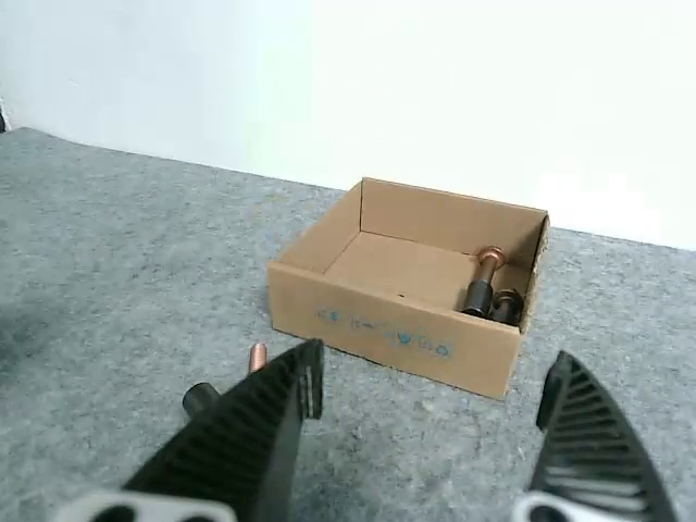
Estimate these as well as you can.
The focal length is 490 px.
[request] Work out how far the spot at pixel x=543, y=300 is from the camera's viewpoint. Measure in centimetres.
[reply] around 35.9 cm
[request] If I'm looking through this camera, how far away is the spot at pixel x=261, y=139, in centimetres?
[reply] around 53.0 cm
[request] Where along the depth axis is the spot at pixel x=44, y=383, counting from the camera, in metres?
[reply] around 0.285 m
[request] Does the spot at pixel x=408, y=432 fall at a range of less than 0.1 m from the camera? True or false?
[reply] false
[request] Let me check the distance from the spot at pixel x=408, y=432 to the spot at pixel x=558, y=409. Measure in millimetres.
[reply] around 170 mm
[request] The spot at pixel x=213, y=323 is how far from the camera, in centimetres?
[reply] around 33.2 cm
